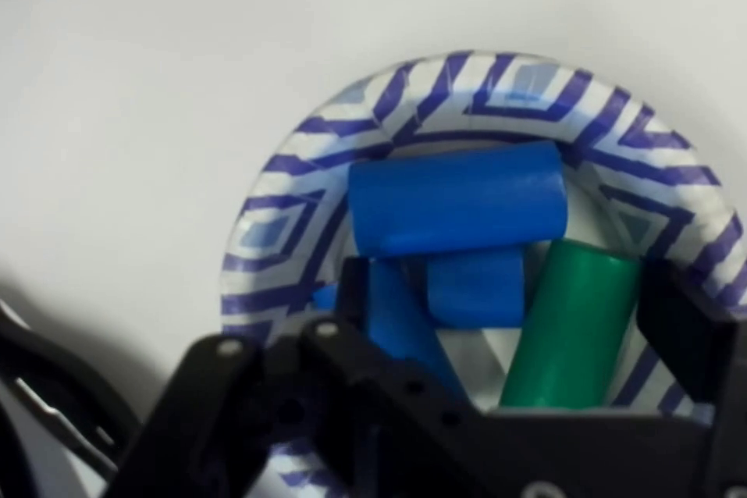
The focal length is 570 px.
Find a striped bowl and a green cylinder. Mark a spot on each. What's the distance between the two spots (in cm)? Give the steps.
Striped bowl: pixel (518, 93), depth ≈ 14.6 cm
Green cylinder: pixel (572, 327), depth ≈ 16.0 cm
Gap across the image ≈ 6.5 cm
Depth gap = 16.0 - 14.6 = 1.4 cm
Total distance = √(gap across the image² + depth gap²) = √(6.5² + 1.4²) = 6.6 cm
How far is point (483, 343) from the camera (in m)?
0.19
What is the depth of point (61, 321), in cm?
21.6
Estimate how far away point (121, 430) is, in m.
0.19
